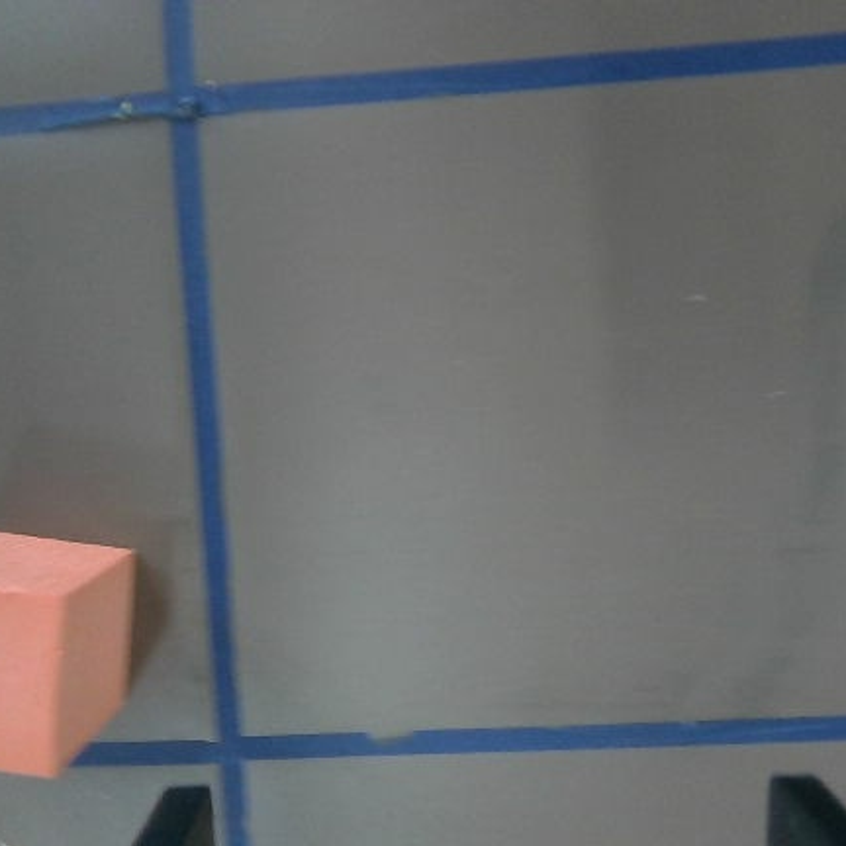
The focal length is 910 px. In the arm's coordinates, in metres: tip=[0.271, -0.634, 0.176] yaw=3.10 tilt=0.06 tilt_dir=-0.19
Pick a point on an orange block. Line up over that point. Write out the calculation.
Orange block: at (6, 627)
Spot straight below the gripper: (480, 582)
Offset right in the picture ≈ -0.148 m
Offset up in the picture ≈ 0.001 m
Picture right, in the arm's axes = (cos(yaw), sin(yaw)) = (cos(3.10), sin(3.10)) = (-0.999, 0.042)
Picture up, in the arm's axes = (-sin(yaw), cos(yaw)) = (-0.042, -0.999)
Move = offset right * picture right + offset up * picture up = -0.148 * (-0.999, 0.042) + 0.001 * (-0.042, -0.999) = (0.148, -0.007) m
Target = tip + move = (0.271, -0.634) + (0.148, -0.007) = (0.419, -0.641) m
Length of the move = sqrt(0.148^2 + (-0.007)^2) = 0.148 m
Lined up to begin with (within 0.02 m)? 0.148 >= 0.02, so no
